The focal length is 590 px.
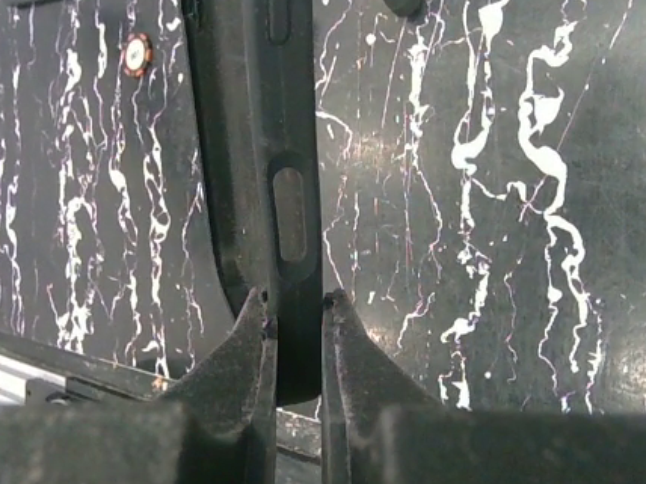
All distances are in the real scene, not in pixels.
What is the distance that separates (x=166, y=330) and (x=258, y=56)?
1.463 feet

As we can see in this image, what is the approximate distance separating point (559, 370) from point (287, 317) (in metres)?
0.242

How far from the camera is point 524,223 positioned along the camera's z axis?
1.055 feet

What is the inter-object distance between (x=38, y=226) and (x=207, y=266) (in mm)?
279

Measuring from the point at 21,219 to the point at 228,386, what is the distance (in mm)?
666

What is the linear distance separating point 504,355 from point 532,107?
0.445ft

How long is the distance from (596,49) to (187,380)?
0.286 m

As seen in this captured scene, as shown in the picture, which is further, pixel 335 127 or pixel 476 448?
pixel 335 127

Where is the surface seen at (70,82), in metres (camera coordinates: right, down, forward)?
(-0.260, -0.165, 0.596)

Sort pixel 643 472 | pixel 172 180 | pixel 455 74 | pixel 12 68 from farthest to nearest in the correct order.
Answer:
pixel 12 68, pixel 172 180, pixel 455 74, pixel 643 472

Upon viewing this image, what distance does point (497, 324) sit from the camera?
332 millimetres

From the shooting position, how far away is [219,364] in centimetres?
9.5

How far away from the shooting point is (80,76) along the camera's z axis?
22.92 inches

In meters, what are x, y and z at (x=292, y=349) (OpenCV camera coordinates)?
(-0.006, 0.021, 0.117)

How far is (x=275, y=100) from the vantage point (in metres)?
0.098

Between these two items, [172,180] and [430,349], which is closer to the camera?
[430,349]

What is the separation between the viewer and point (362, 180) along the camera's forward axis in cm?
38.3

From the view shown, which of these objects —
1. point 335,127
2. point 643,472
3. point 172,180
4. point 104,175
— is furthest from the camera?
point 104,175

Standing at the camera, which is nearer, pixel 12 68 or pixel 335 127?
pixel 335 127

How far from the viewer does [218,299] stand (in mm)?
468

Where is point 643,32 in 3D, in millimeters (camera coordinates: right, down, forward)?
(155, -101, 283)

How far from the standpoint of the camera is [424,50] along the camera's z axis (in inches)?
13.93

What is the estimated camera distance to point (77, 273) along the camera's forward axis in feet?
1.949
